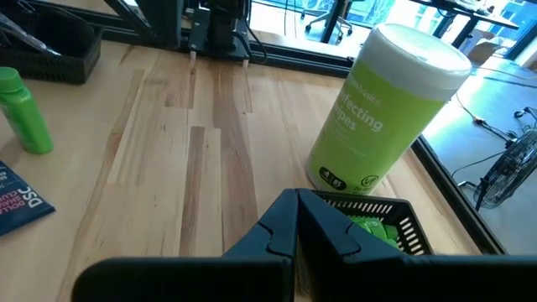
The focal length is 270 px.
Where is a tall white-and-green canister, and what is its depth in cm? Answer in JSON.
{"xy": [386, 109], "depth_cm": 27.2}
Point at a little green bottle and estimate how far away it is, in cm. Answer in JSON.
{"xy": [24, 113], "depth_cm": 27.5}
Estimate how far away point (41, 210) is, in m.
0.265
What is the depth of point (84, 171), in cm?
31.4
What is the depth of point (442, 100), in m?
0.261
